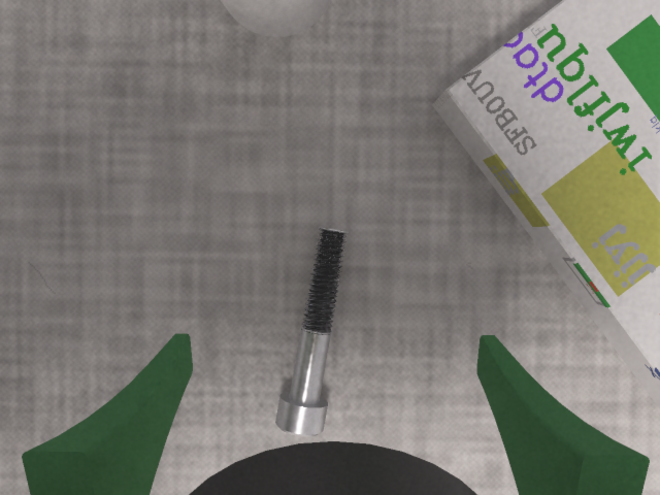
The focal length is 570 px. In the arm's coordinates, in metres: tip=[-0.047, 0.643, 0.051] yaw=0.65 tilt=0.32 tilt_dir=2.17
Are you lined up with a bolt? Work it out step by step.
Bolt: pixel (314, 343)
Going straight down, the gripper lands at: (331, 316)
Offset right in the picture ≈ -0.006 m
Offset up in the picture ≈ -0.008 m
Picture right, in the arm's axes = (cos(yaw), sin(yaw)) = (cos(0.65), sin(0.65)) = (0.796, 0.605)
Picture up, in the arm's axes = (-sin(yaw), cos(yaw)) = (-0.605, 0.796)
Move = offset right × picture right + offset up × picture up = -0.006 × (0.796, 0.605) + (-0.008) × (-0.605, 0.796) = (0.000, -0.010) m
New position = tip + move = (-0.047, 0.643) + (0.000, -0.010) = (-0.047, 0.633) m
Distance to move = √(0.000² + (-0.010)²) = 0.010 m
Lined up (within 0.02 m)? 0.010 < 0.02, so yes
